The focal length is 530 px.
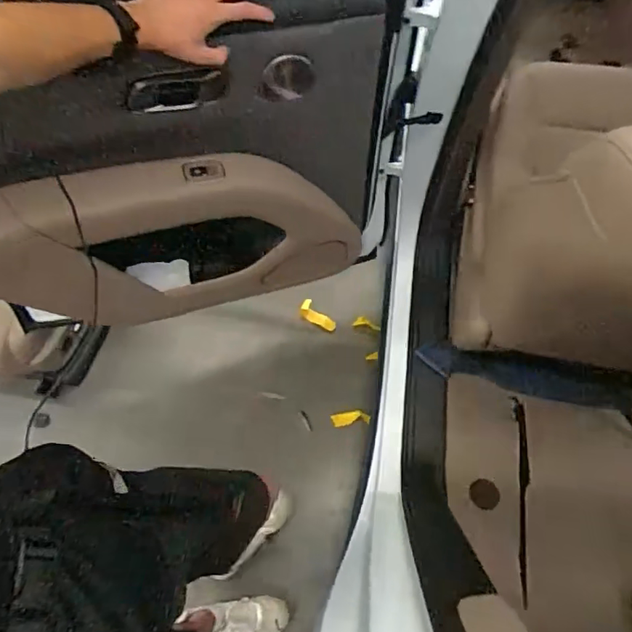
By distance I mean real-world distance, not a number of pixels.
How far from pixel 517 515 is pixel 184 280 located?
0.85 meters

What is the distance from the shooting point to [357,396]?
1566 mm

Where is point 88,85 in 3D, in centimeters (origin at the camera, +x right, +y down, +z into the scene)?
(-29.8, -30.3, 69.9)

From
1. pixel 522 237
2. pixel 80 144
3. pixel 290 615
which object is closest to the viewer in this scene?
pixel 80 144

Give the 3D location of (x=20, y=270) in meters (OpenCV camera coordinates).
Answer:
(-0.512, -0.079, 0.923)

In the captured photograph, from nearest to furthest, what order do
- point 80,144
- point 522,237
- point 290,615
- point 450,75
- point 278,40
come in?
point 278,40 → point 80,144 → point 450,75 → point 522,237 → point 290,615

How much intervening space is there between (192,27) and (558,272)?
829 millimetres

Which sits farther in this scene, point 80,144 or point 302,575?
point 302,575

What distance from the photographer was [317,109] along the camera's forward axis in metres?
0.85

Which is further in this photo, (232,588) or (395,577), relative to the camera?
(232,588)

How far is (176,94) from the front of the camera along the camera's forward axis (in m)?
0.75

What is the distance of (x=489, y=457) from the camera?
1.13 metres

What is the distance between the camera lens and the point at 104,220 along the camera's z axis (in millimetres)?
880

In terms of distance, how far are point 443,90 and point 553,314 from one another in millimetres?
509

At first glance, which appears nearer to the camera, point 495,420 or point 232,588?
point 495,420

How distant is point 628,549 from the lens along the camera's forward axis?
101.7 centimetres

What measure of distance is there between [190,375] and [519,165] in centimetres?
110.3

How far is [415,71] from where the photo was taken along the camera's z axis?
1036mm

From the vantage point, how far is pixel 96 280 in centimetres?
97.1

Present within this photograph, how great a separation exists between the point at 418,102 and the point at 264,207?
1.341 ft

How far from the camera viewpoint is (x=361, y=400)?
1.56 m

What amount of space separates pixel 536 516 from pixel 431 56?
912mm

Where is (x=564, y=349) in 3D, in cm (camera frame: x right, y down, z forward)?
(52.0, 7.1, 111.7)
